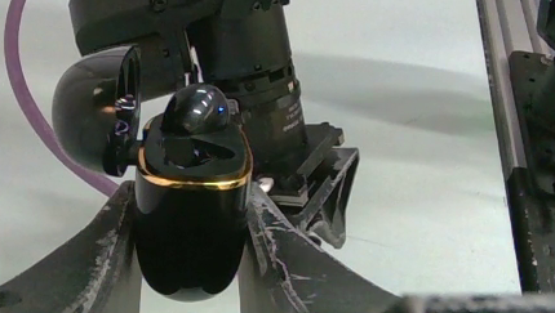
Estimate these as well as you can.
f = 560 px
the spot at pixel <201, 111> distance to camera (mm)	102
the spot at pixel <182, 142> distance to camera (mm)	100
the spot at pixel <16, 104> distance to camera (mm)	520
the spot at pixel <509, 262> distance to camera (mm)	454
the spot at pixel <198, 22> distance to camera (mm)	299
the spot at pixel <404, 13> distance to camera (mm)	682
